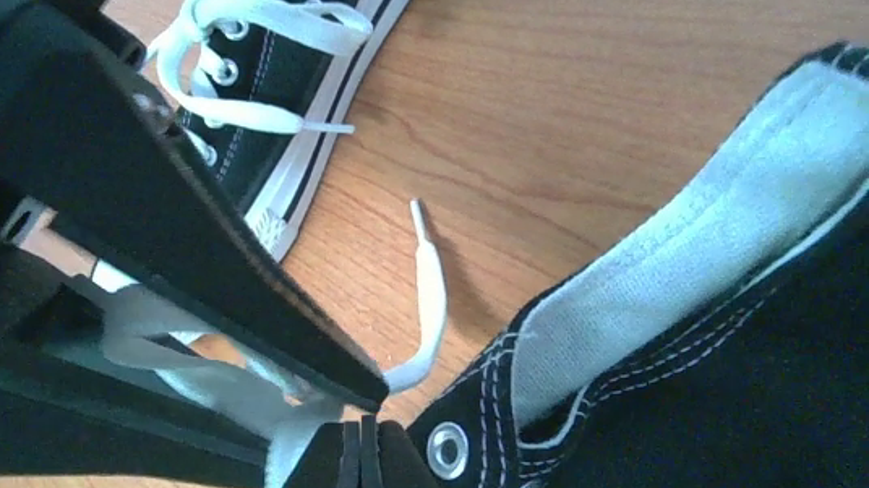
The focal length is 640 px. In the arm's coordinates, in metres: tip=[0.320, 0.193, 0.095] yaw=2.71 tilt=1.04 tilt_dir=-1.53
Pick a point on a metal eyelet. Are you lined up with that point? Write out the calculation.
Metal eyelet: pixel (449, 445)
Spot straight below the gripper: (446, 465)
Error right in the image: about 0.002 m
Error up in the image: about 0.003 m
Image right, in the arm's axes = (cos(yaw), sin(yaw)) = (cos(2.71), sin(2.71)) = (-0.908, 0.418)
Image up, in the arm's axes = (-sin(yaw), cos(yaw)) = (-0.418, -0.908)
Move = error right * image right + error up * image up = 0.002 * (-0.908, 0.418) + 0.003 * (-0.418, -0.908) = (-0.003, -0.002) m
New position = tip + move = (0.320, 0.193) + (-0.003, -0.002) = (0.317, 0.191) m
Length of the move = sqrt((-0.003)^2 + (-0.002)^2) = 0.004 m
Lined up (within 0.02 m)? 0.004 < 0.02, so yes
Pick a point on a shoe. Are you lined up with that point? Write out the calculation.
Shoe: pixel (291, 10)
Spot straight below the gripper: (446, 465)
Error right in the image: about -0.050 m
Error up in the image: about 0.137 m
Image right, in the arm's axes = (cos(yaw), sin(yaw)) = (cos(2.71), sin(2.71)) = (-0.908, 0.418)
Image up, in the arm's axes = (-sin(yaw), cos(yaw)) = (-0.418, -0.908)
Move = error right * image right + error up * image up = -0.050 * (-0.908, 0.418) + 0.137 * (-0.418, -0.908) = (-0.012, -0.145) m
New position = tip + move = (0.320, 0.193) + (-0.012, -0.145) = (0.308, 0.048) m
Length of the move = sqrt((-0.012)^2 + (-0.145)^2) = 0.145 m
Lined up (within 0.02 m)? 0.145 >= 0.02, so no
